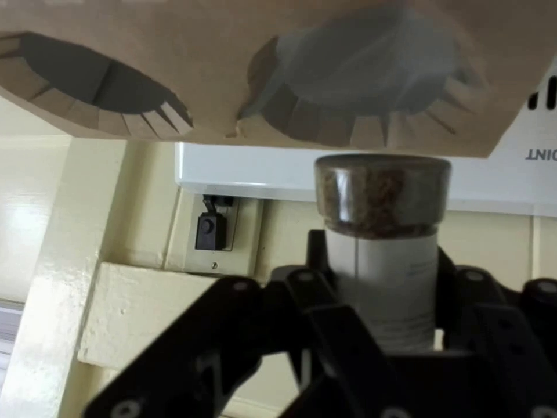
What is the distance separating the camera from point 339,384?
0.254ft

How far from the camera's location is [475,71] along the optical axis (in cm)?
12.9

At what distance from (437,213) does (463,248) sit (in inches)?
9.05

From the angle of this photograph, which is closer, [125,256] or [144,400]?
[144,400]

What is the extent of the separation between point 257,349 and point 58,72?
15.1cm

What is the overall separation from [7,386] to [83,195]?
212 mm

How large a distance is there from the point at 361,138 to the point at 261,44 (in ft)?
0.23

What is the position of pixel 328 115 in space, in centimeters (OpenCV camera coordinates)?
(2.1, -3.9, 17.8)

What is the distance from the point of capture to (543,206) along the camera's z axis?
0.28 meters

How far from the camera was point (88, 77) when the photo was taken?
0.20 meters

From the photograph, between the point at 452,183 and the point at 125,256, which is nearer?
the point at 452,183

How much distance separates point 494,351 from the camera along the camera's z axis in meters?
0.09

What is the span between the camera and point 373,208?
12.8cm

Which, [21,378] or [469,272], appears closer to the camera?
[469,272]

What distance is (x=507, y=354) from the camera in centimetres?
8.5

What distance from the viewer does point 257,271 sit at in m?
0.40

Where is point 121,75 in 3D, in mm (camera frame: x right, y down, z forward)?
(-74, -63, 203)

